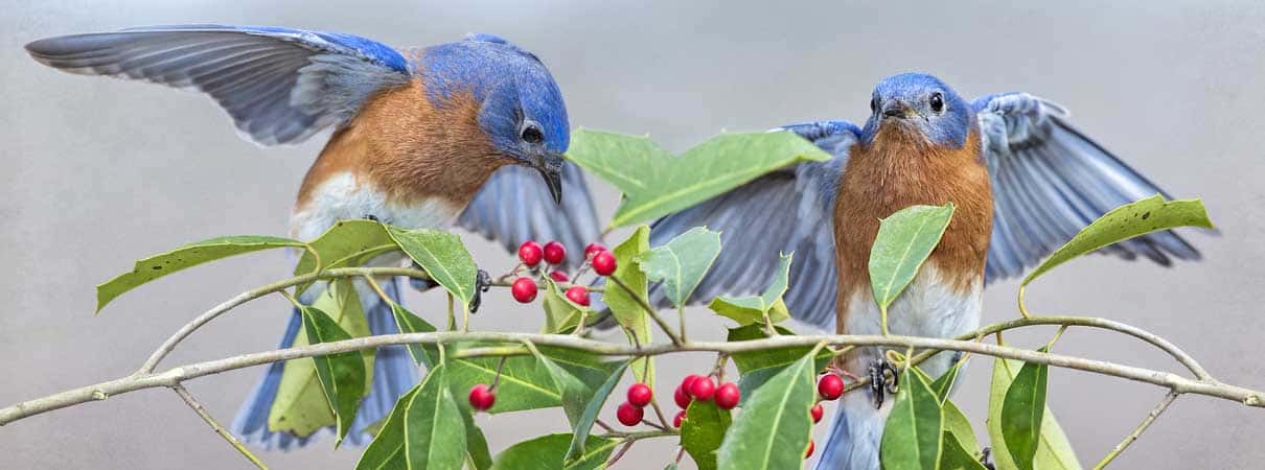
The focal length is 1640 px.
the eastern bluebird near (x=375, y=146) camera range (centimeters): 47.9
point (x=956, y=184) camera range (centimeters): 43.4
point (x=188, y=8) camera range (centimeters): 57.4
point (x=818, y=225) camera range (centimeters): 46.1
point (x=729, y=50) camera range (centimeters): 57.4
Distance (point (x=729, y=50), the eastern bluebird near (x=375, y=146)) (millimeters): 150
